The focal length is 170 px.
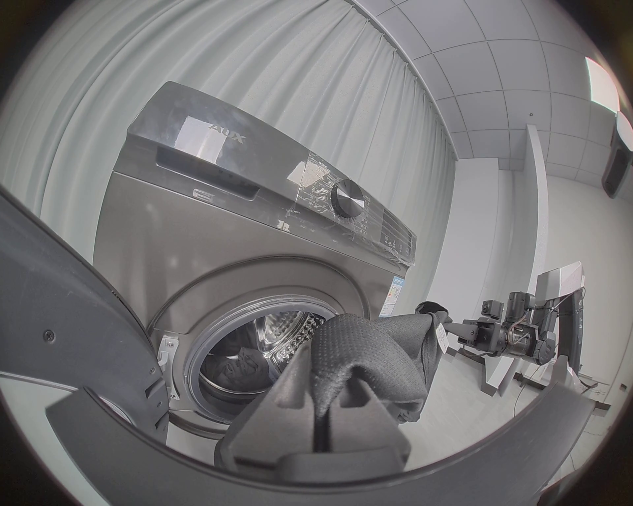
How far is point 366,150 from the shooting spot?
39.38 inches

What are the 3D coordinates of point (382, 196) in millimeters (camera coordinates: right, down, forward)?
(477, -405, 1167)

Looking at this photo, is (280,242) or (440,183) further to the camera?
(440,183)

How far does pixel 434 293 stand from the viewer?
2130mm

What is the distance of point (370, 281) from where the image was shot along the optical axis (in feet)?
1.121

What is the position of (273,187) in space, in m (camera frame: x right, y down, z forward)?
(-0.051, -0.076, 0.191)

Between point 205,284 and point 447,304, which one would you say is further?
point 447,304

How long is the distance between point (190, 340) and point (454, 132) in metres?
3.336

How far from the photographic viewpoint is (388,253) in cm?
34.6

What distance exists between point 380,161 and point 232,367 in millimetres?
1402

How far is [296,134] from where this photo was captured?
2.414 feet

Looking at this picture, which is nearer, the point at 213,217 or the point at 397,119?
the point at 213,217

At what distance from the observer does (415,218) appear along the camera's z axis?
5.044 feet

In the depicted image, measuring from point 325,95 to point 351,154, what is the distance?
39.0cm

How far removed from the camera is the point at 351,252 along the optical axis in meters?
0.292

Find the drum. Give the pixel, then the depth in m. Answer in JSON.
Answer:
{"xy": [283, 333], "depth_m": 0.625}

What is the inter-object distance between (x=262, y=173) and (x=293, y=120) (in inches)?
30.43

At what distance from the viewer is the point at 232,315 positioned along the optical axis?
20.9 cm
